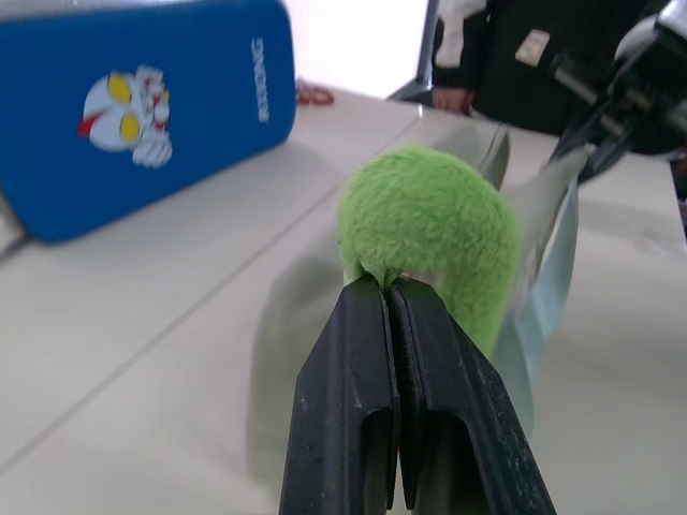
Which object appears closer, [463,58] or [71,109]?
[71,109]

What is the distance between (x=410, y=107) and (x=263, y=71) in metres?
0.38

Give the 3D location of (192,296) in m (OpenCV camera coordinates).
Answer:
(-0.129, 0.032, 0.359)

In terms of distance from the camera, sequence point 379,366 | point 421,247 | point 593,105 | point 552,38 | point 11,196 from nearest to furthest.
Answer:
point 379,366, point 421,247, point 593,105, point 11,196, point 552,38

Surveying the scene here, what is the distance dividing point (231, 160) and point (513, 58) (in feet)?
1.91

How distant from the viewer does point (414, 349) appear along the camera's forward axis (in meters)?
0.07

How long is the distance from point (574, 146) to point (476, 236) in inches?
8.18

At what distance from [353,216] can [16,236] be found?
442 millimetres

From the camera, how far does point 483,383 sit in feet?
0.21

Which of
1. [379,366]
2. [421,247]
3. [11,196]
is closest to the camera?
[379,366]

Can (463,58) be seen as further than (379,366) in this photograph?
Yes

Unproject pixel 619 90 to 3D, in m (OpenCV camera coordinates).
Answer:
(0.170, -0.104, 0.257)

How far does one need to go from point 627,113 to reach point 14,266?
0.49 metres

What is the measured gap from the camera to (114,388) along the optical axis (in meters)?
0.28

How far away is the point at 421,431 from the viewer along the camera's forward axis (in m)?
0.06

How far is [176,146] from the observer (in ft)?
1.50

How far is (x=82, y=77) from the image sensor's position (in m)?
0.36

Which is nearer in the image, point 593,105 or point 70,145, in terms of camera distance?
point 593,105

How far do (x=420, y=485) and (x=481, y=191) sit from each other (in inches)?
2.38

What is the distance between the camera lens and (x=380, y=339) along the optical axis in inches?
2.69

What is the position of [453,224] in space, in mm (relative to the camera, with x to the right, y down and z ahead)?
(24, -8, 93)

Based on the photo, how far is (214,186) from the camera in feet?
1.66

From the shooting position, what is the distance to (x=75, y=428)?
0.26 meters
